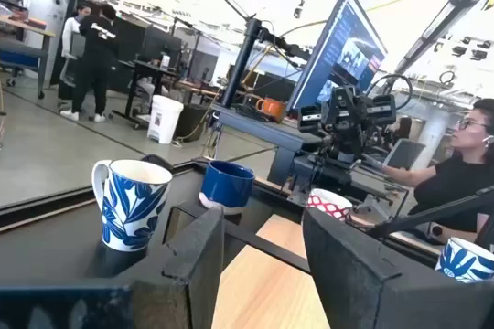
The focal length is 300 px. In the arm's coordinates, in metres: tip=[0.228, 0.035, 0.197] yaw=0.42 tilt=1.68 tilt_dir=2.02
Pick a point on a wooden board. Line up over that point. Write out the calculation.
Wooden board: at (268, 296)
Where the gripper would land: below the image
Offset right in the image ≈ 0.079 m
Offset up in the image ≈ 0.184 m
Image right, in the arm's axes = (cos(yaw), sin(yaw)) = (cos(0.42), sin(0.42)) = (0.913, 0.408)
Image up, in the arm's axes = (-sin(yaw), cos(yaw)) = (-0.408, 0.913)
Move = offset right × image right + offset up × image up = 0.079 × (0.913, 0.408) + 0.184 × (-0.408, 0.913) = (-0.003, 0.200) m
Target = tip + move = (0.228, 0.035) + (-0.003, 0.200) = (0.225, 0.235) m
Length of the move = √((-0.003)² + 0.200²) = 0.200 m
Lined up to begin with (within 0.02 m)? 0.200 ≥ 0.02, so no
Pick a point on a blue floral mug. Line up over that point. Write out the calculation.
Blue floral mug: at (132, 195)
Where the gripper would land: below the image
Offset right in the image ≈ -0.108 m
Offset up in the image ≈ 0.243 m
Image right, in the arm's axes = (cos(yaw), sin(yaw)) = (cos(0.42), sin(0.42)) = (0.913, 0.408)
Image up, in the arm's axes = (-sin(yaw), cos(yaw)) = (-0.408, 0.913)
Move = offset right × image right + offset up × image up = -0.108 × (0.913, 0.408) + 0.243 × (-0.408, 0.913) = (-0.198, 0.178) m
Target = tip + move = (0.228, 0.035) + (-0.198, 0.178) = (0.030, 0.213) m
Length of the move = √((-0.198)² + 0.178²) = 0.266 m
Lined up to begin with (within 0.02 m)? 0.266 ≥ 0.02, so no
